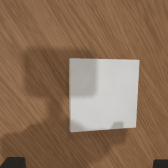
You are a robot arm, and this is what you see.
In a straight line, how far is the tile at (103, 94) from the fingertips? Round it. 11cm
